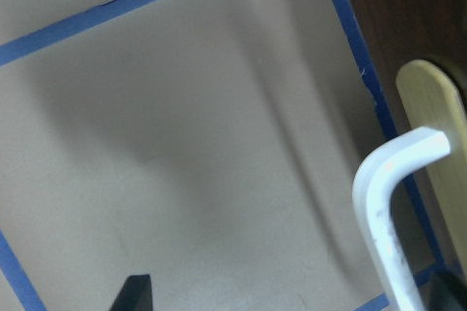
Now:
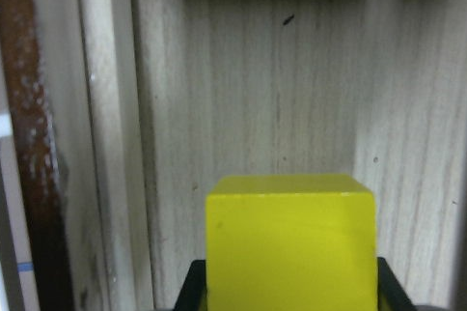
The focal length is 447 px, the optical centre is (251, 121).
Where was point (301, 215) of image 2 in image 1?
out of view
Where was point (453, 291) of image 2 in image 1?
out of view
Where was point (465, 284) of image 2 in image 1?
out of view
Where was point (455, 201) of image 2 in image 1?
out of view
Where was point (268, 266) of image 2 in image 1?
out of view
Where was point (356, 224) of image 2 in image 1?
out of view
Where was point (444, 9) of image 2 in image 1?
out of view
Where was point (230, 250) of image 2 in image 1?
out of view
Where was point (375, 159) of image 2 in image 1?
out of view
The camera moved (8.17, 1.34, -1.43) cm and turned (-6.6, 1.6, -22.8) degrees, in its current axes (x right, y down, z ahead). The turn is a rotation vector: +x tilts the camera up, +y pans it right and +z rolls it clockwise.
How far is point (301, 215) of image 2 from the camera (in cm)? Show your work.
Match in image 1: out of view, so can't triangulate
Depth by eye: about 12.3 cm
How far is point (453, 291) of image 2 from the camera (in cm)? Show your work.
Match in image 1: out of view, so can't triangulate
Depth by eye: about 22.2 cm
